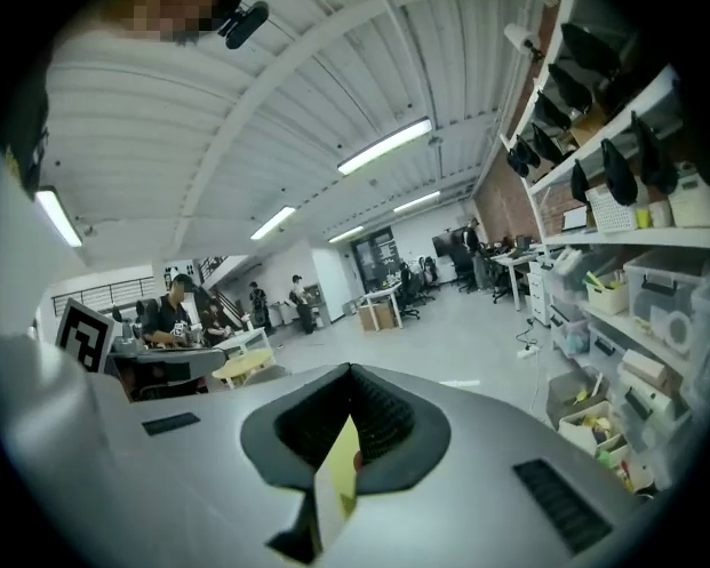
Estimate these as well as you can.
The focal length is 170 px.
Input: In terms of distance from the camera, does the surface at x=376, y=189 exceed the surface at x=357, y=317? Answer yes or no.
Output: no
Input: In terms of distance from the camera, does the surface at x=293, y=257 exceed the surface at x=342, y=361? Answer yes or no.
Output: yes
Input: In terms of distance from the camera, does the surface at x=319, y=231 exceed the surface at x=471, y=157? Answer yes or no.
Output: yes
